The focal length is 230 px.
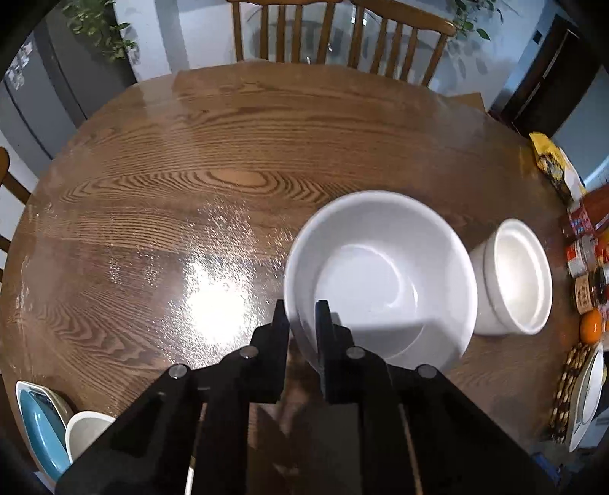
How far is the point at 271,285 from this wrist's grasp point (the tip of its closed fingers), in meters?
0.032

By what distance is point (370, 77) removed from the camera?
274mm

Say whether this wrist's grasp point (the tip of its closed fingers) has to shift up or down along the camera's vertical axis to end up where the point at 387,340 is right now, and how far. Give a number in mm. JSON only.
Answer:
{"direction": "down", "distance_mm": 23}

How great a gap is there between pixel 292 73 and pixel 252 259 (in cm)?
27.4

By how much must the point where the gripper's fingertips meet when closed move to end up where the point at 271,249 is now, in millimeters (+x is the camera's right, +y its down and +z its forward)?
(-23, -34, 31)

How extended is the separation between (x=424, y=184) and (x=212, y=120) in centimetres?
23.0

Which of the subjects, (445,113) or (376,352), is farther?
(445,113)

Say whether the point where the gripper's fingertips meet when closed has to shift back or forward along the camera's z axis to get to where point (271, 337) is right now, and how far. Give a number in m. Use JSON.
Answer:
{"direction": "back", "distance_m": 0.044}

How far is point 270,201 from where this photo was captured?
0.176m

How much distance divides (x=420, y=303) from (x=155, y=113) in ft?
1.173

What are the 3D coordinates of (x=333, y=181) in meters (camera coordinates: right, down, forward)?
(0.024, -0.056, 0.187)

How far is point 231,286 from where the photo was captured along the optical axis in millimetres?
150

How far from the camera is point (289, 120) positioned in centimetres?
21.6

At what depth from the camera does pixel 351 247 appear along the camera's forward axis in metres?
0.148

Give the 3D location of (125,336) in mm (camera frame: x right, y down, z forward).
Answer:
(-135, 65, 128)

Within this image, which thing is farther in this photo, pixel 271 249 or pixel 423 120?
pixel 423 120

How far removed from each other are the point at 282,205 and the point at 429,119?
0.788 ft

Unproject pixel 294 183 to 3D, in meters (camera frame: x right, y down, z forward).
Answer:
(-0.009, -0.053, 0.184)

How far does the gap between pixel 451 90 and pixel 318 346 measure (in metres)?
1.368

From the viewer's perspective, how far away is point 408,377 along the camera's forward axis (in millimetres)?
67

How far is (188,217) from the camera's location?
0.167 meters

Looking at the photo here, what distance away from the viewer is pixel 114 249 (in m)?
0.152

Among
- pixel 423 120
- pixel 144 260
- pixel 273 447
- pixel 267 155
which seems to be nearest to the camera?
pixel 273 447

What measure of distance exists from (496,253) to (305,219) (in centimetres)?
13.4

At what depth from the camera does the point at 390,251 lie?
0.149 metres

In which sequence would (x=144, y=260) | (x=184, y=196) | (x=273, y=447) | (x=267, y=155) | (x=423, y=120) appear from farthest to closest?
(x=423, y=120) > (x=267, y=155) > (x=184, y=196) > (x=144, y=260) > (x=273, y=447)
